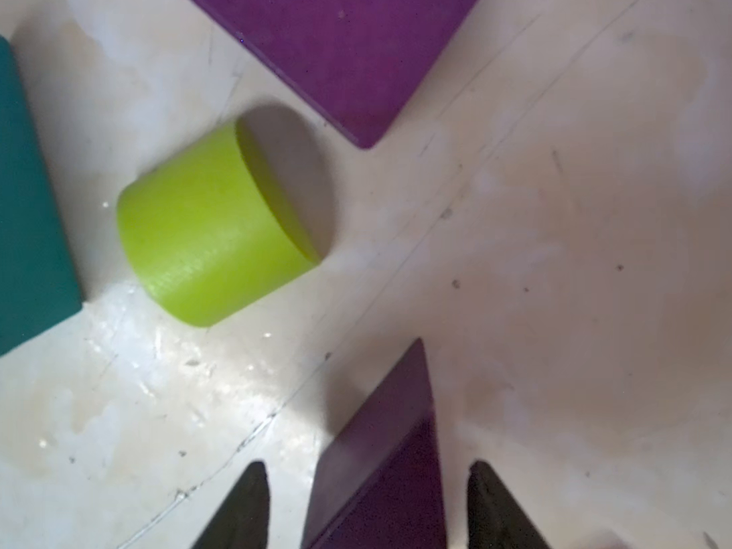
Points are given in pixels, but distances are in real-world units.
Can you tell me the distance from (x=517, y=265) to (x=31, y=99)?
11.5 centimetres

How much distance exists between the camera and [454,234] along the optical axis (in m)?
0.103

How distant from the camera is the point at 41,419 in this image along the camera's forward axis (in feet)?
0.386

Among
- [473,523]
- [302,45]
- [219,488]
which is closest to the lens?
[302,45]

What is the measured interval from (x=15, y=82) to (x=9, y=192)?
0.076ft

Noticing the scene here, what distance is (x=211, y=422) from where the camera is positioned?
117 millimetres

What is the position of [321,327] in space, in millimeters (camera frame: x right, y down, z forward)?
(-11, 11, 110)

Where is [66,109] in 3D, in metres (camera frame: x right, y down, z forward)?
(-0.067, -0.035, 0.097)

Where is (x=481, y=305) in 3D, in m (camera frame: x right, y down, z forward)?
(0.027, 0.006, 0.107)

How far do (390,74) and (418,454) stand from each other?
0.199ft

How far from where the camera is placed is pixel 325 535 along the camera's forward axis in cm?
8.3

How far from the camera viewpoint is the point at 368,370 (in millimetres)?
112

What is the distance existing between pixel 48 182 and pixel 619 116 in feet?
0.415

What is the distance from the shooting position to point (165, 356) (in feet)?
0.369

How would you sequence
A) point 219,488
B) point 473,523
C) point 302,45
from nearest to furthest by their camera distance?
point 302,45, point 473,523, point 219,488

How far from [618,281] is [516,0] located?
6.2cm

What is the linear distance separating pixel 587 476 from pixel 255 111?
0.115 meters

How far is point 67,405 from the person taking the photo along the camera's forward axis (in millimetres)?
116

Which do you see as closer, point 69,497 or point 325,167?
point 325,167

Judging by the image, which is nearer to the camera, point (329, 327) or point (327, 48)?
point (327, 48)

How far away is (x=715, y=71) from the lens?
0.093 m

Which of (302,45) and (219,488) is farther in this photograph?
(219,488)

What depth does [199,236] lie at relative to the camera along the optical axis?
0.087 m
